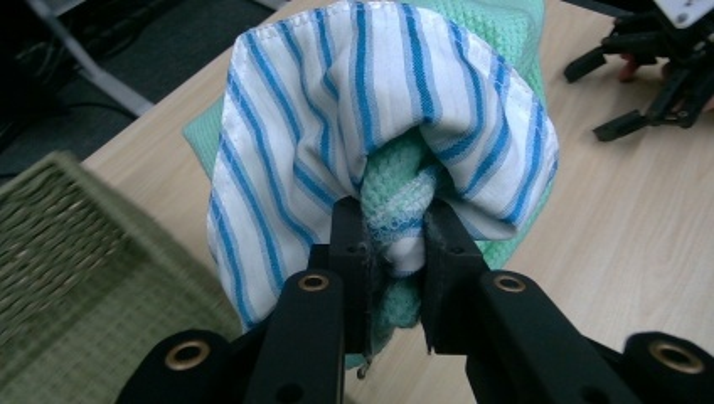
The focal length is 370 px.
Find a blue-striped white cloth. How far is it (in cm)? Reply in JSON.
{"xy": [361, 71], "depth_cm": 8.3}
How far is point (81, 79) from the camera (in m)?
1.447
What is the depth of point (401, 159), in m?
0.091
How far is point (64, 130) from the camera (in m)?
1.315
